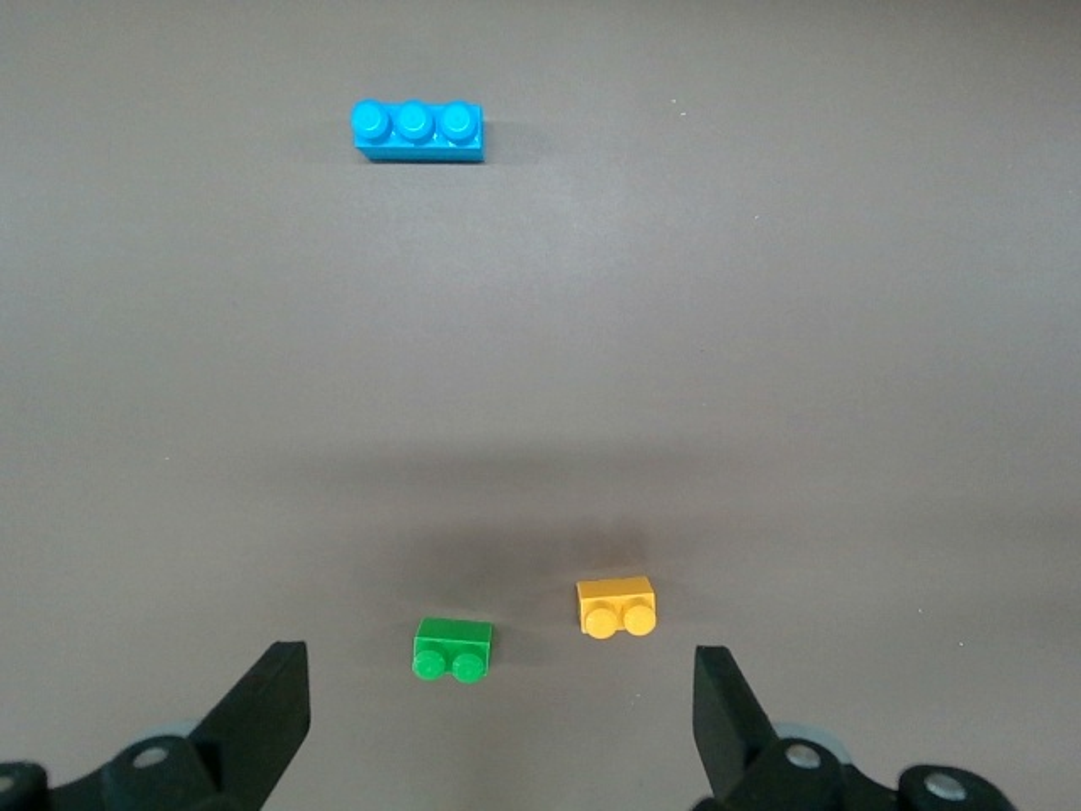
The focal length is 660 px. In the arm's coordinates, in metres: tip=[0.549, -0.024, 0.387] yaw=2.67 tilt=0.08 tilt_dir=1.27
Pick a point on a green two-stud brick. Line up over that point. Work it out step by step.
Green two-stud brick: pixel (456, 646)
Going straight down, the gripper lands at: (526, 407)
Gap right in the image ≈ -0.062 m
Gap up in the image ≈ -0.192 m
Image right, in the arm's axes = (cos(yaw), sin(yaw)) = (cos(2.67), sin(2.67)) = (-0.891, 0.454)
Image up, in the arm's axes = (-sin(yaw), cos(yaw)) = (-0.454, -0.891)
Move = gap right × image right + gap up × image up = -0.062 × (-0.891, 0.454) + (-0.192) × (-0.454, -0.891) = (0.142, 0.143) m
Target = tip + move = (0.549, -0.024) + (0.142, 0.143) = (0.691, 0.119) m
Distance to move = √(0.142² + 0.143²) = 0.202 m
Lined up before moving (within 0.02 m)? 0.202 ≥ 0.02, so no
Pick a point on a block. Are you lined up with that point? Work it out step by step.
Block: pixel (411, 130)
Going straight down, the gripper lands at: (526, 407)
Gap right in the image ≈ -0.078 m
Gap up in the image ≈ 0.212 m
Image right, in the arm's axes = (cos(yaw), sin(yaw)) = (cos(2.67), sin(2.67)) = (-0.891, 0.454)
Image up, in the arm's axes = (-sin(yaw), cos(yaw)) = (-0.454, -0.891)
Move = gap right × image right + gap up × image up = -0.078 × (-0.891, 0.454) + 0.212 × (-0.454, -0.891) = (-0.027, -0.224) m
Target = tip + move = (0.549, -0.024) + (-0.027, -0.224) = (0.522, -0.248) m
Distance to move = √((-0.027)² + (-0.224)²) = 0.226 m
Lined up (within 0.02 m)? 0.226 ≥ 0.02, so no
